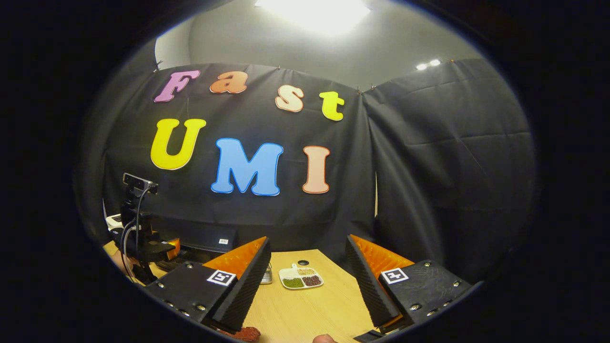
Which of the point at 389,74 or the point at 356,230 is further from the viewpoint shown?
the point at 389,74

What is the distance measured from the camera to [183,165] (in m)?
0.593

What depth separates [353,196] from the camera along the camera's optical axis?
0.883 metres

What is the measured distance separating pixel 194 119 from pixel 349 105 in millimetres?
1062

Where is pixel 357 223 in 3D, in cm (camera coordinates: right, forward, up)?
(31.6, 86.9, -34.9)

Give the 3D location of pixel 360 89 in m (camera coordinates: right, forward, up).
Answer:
(0.522, 1.208, 0.938)

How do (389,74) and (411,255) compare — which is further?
(389,74)

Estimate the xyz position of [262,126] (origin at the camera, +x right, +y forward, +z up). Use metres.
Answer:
(-0.238, 0.768, 0.291)

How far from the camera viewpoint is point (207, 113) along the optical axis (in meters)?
0.661

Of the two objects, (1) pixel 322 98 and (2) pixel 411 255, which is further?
(1) pixel 322 98

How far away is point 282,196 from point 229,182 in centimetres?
28.3

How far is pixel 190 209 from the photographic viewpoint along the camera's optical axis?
589mm

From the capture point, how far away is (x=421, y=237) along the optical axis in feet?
1.822

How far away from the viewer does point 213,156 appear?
661 millimetres

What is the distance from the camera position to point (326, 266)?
563mm

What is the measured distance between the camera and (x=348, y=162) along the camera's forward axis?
928mm

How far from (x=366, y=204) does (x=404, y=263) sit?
881mm

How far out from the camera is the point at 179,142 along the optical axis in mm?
589

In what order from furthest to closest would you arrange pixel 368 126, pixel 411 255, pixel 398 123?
pixel 368 126 > pixel 398 123 > pixel 411 255

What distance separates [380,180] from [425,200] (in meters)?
0.332

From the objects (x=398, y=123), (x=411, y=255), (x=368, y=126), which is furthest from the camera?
(x=368, y=126)

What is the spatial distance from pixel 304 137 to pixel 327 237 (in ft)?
2.208

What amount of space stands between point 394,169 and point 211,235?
3.194ft
